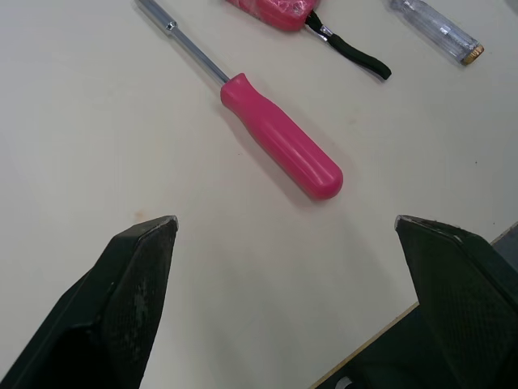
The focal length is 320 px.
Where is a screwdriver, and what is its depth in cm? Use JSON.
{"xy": [303, 160], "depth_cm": 17.1}
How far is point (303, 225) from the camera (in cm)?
18.3
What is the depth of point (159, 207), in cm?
17.5
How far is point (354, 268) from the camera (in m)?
0.179
